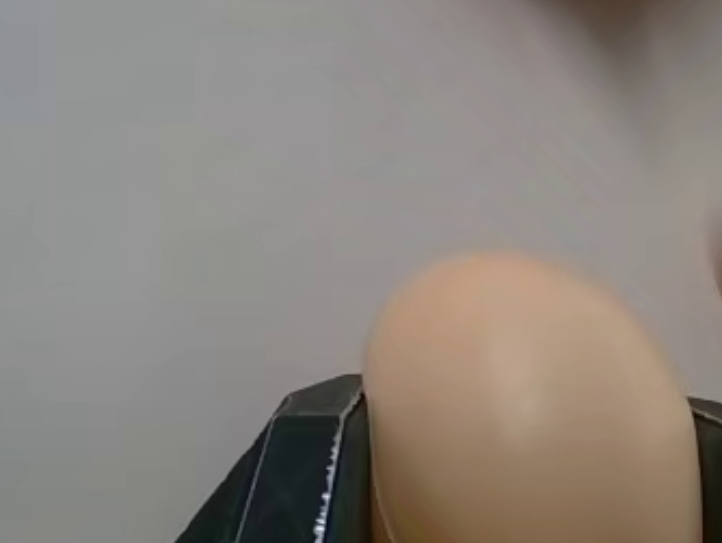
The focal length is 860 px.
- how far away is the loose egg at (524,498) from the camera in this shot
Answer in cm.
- 7.7 centimetres
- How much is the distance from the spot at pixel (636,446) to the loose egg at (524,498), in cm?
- 1.2 centimetres
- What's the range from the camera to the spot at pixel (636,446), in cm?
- 7.8 centimetres
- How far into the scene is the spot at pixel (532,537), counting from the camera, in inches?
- 3.0 inches
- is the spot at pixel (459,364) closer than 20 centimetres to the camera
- Yes
